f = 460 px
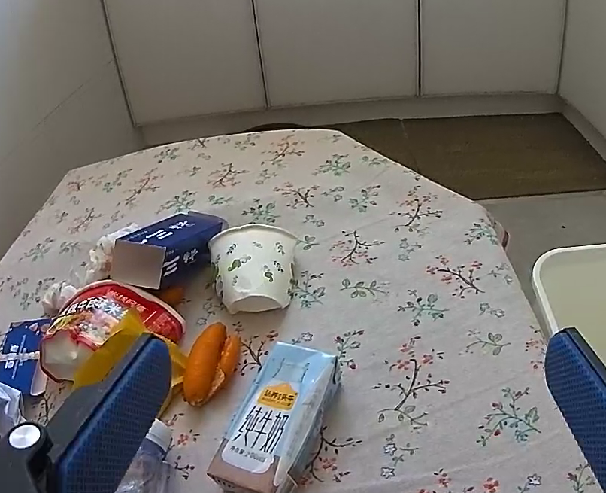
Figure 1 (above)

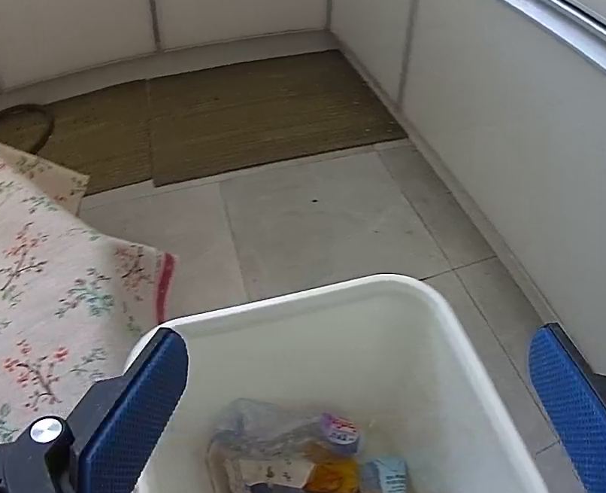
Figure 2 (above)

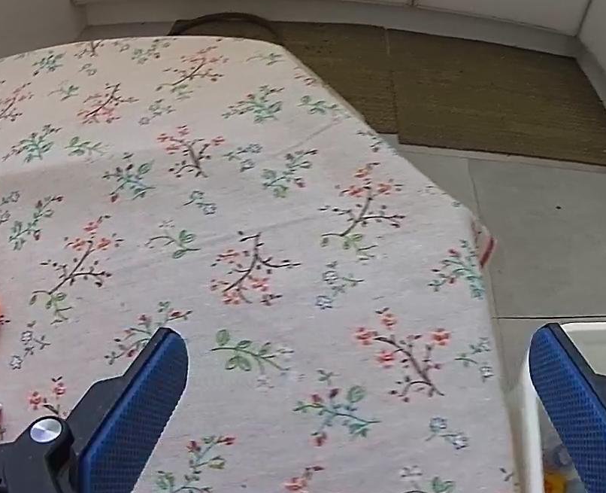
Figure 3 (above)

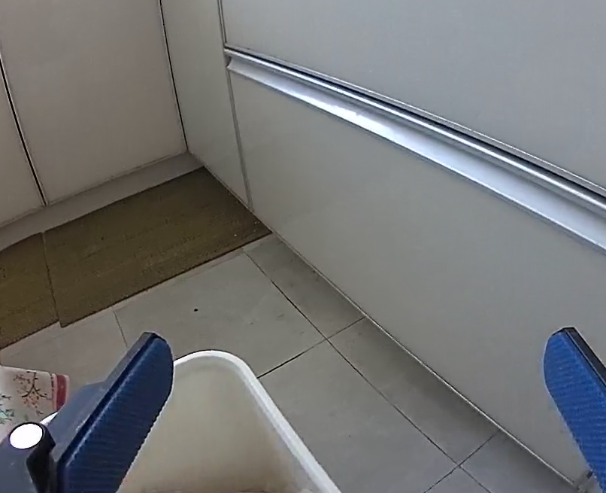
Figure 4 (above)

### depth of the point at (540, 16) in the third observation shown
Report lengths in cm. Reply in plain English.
83.2 centimetres from the camera.

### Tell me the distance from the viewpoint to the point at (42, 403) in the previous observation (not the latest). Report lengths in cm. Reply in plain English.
23.1 centimetres from the camera.

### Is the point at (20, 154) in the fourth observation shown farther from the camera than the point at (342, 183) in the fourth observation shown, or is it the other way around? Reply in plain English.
The point at (20, 154) in the fourth observation shown is farther.

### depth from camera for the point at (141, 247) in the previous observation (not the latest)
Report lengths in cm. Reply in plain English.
I'd say 29.6 centimetres.

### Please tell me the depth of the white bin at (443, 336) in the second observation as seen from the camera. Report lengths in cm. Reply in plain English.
It's about 30.4 centimetres away.

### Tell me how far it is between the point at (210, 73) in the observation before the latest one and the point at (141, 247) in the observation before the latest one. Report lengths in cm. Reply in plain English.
About 19.4 centimetres apart.

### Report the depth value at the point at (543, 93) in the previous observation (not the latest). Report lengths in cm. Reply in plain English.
I'd say 83.5 centimetres.

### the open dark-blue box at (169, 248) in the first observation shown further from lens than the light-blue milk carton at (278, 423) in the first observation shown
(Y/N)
Y

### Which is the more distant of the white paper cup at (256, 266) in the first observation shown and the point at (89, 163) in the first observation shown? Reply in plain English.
I'd go with the point at (89, 163) in the first observation shown.

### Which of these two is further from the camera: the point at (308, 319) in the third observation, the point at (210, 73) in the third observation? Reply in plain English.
The point at (210, 73) in the third observation, it's more distant.

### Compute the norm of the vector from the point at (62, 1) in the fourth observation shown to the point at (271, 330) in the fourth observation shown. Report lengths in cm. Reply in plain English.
~81.5 centimetres

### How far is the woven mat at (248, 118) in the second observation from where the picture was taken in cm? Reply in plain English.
It's 90.4 centimetres away.

